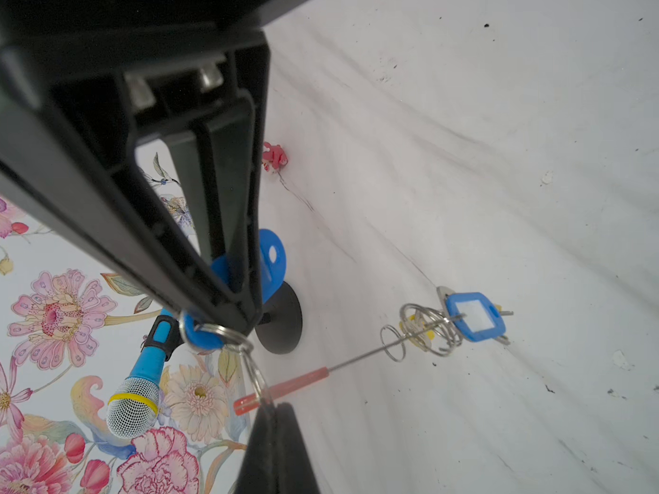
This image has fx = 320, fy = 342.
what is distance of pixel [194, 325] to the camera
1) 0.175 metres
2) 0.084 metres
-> 2
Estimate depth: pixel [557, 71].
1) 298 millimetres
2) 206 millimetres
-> 1
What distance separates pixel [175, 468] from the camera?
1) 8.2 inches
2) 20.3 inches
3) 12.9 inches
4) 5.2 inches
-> 2
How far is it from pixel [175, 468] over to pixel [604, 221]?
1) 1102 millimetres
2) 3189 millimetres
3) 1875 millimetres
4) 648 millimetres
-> 4
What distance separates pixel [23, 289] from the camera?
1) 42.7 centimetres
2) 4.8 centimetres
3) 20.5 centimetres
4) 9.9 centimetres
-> 1
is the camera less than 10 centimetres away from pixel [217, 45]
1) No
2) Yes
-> 2
